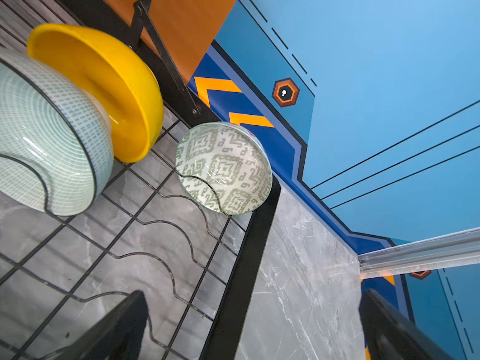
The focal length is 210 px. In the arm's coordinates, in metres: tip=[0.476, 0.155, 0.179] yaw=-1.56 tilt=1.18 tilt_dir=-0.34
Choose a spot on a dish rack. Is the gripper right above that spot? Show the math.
Dish rack: at (43, 291)
Where the gripper would land: (144, 317)
Offset right in the picture: about -0.080 m
Offset up in the picture: about 0.014 m
Picture right, in the arm's axes = (cos(yaw), sin(yaw)) = (cos(-1.56), sin(-1.56)) = (0.011, -1.000)
Picture up, in the arm's axes = (-sin(yaw), cos(yaw)) = (1.000, 0.011)
Move = offset right * picture right + offset up * picture up = -0.080 * (0.011, -1.000) + 0.014 * (1.000, 0.011) = (0.013, 0.080) m
Target = tip + move = (0.476, 0.155) + (0.013, 0.080) = (0.489, 0.235) m
Distance to move = sqrt(0.013^2 + 0.080^2) = 0.081 m
Lined up (within 0.02 m)? 0.081 >= 0.02, so no
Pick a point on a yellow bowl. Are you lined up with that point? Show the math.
Yellow bowl: at (84, 53)
Where the gripper would land: (144, 317)
Offset right in the picture: about -0.120 m
Offset up in the picture: about 0.175 m
Picture right, in the arm's axes = (cos(yaw), sin(yaw)) = (cos(-1.56), sin(-1.56)) = (0.011, -1.000)
Picture up, in the arm's axes = (-sin(yaw), cos(yaw)) = (1.000, 0.011)
Move = offset right * picture right + offset up * picture up = -0.120 * (0.011, -1.000) + 0.175 * (1.000, 0.011) = (0.174, 0.122) m
Target = tip + move = (0.476, 0.155) + (0.174, 0.122) = (0.650, 0.277) m
Distance to move = sqrt(0.174^2 + 0.122^2) = 0.213 m
Lined up (within 0.02 m)? 0.213 >= 0.02, so no
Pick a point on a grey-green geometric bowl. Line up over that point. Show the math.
Grey-green geometric bowl: at (221, 153)
Where the gripper would land: (144, 317)
Offset right in the picture: about 0.038 m
Offset up in the picture: about 0.178 m
Picture right, in the arm's axes = (cos(yaw), sin(yaw)) = (cos(-1.56), sin(-1.56)) = (0.011, -1.000)
Picture up, in the arm's axes = (-sin(yaw), cos(yaw)) = (1.000, 0.011)
Move = offset right * picture right + offset up * picture up = 0.038 * (0.011, -1.000) + 0.178 * (1.000, 0.011) = (0.178, -0.036) m
Target = tip + move = (0.476, 0.155) + (0.178, -0.036) = (0.654, 0.119) m
Distance to move = sqrt(0.178^2 + (-0.036)^2) = 0.182 m
Lined up before the move (within 0.02 m)? 0.182 >= 0.02, so no
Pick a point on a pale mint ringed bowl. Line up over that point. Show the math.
Pale mint ringed bowl: at (32, 118)
Where the gripper would land: (144, 317)
Offset right in the picture: about -0.133 m
Offset up in the picture: about 0.124 m
Picture right, in the arm's axes = (cos(yaw), sin(yaw)) = (cos(-1.56), sin(-1.56)) = (0.011, -1.000)
Picture up, in the arm's axes = (-sin(yaw), cos(yaw)) = (1.000, 0.011)
Move = offset right * picture right + offset up * picture up = -0.133 * (0.011, -1.000) + 0.124 * (1.000, 0.011) = (0.123, 0.134) m
Target = tip + move = (0.476, 0.155) + (0.123, 0.134) = (0.599, 0.289) m
Distance to move = sqrt(0.123^2 + 0.134^2) = 0.182 m
Lined up before the move (within 0.02 m)? 0.182 >= 0.02, so no
